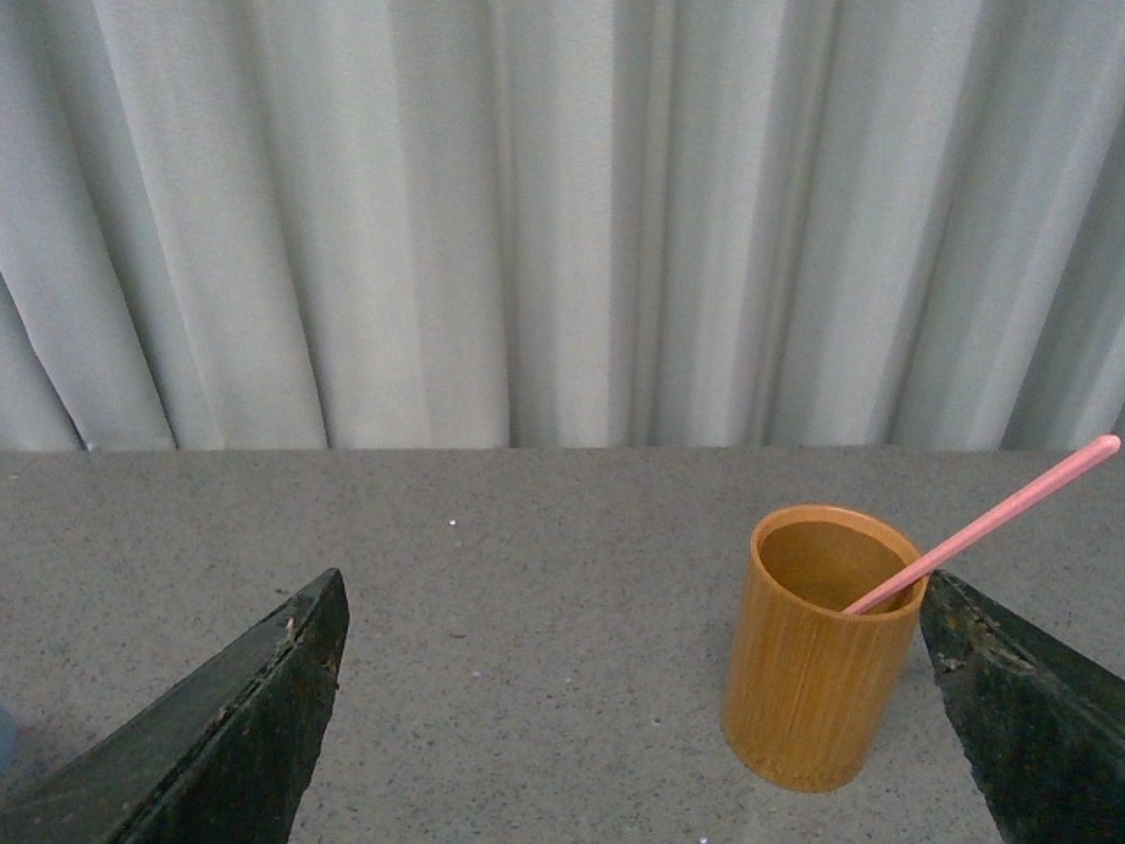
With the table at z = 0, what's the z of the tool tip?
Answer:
0.280 m
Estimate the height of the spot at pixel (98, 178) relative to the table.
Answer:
0.241 m
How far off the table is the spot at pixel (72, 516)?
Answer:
0.000 m
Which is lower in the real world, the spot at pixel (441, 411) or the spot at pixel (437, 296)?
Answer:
the spot at pixel (441, 411)
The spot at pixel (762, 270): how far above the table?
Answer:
0.167 m
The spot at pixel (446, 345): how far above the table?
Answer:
0.106 m
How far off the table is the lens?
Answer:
0.350 m
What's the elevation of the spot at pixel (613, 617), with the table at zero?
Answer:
0.000 m
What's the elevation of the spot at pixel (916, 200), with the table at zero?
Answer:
0.228 m
